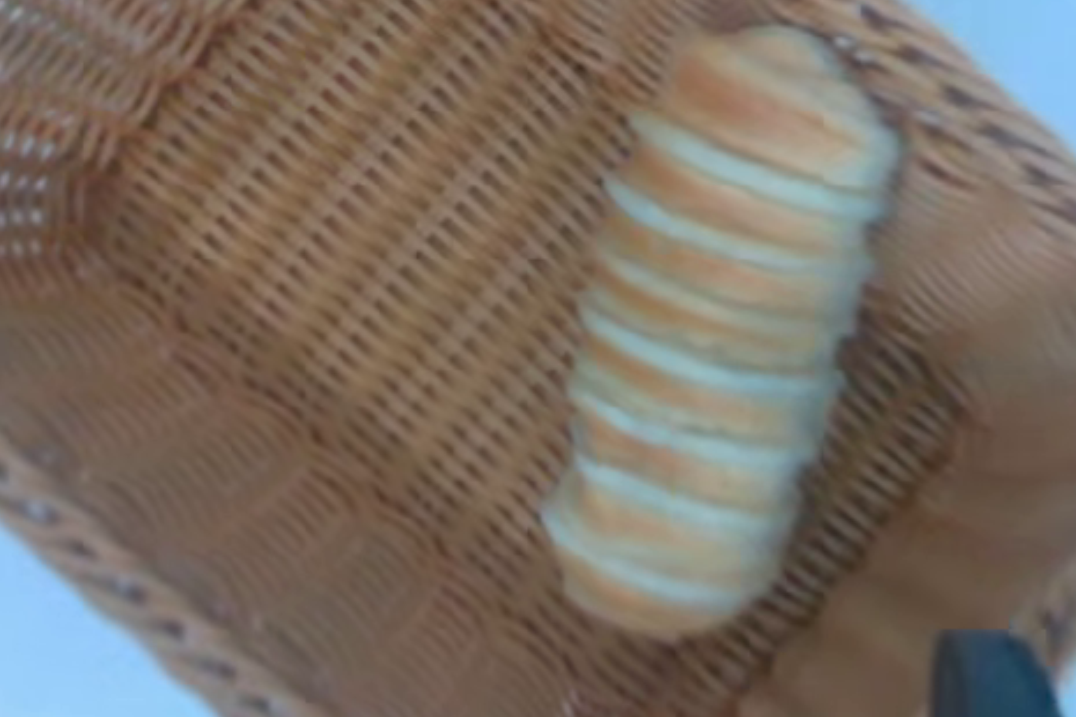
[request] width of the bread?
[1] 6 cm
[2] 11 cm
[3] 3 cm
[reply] 1
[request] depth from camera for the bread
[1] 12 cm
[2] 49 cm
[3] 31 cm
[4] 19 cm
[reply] 3
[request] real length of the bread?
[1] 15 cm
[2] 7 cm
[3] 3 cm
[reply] 1
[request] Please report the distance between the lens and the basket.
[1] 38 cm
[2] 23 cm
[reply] 1
